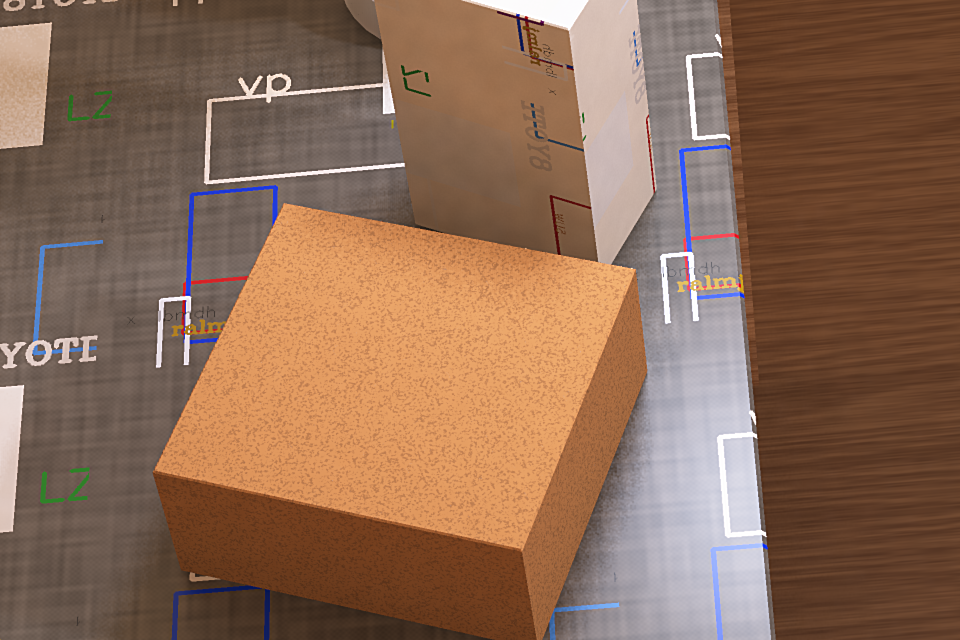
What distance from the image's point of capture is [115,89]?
180.2 cm

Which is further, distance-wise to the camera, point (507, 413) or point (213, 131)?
point (213, 131)

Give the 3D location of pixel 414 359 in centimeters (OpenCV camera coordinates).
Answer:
(-2.9, 1.7, 157.2)

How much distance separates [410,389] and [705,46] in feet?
1.006

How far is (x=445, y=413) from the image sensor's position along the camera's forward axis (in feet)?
5.087

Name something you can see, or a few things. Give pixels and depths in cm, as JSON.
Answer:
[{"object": "box", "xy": [405, 423], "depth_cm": 154.9}]

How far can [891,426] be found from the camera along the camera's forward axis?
2530 mm

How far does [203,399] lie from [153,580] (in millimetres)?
91

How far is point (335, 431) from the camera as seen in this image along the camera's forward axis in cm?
155.1

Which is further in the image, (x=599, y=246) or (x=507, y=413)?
(x=599, y=246)

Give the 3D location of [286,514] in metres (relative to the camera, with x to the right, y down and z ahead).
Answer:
(-0.083, 0.083, 1.538)

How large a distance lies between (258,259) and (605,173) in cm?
16.5

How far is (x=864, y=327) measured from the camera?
2.590 meters

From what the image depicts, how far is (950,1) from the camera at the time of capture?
279.0cm

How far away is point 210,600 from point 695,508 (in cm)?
21.9

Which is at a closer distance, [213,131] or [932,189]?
[213,131]

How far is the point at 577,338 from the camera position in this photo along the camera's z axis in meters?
1.569

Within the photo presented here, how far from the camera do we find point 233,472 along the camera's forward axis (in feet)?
5.060
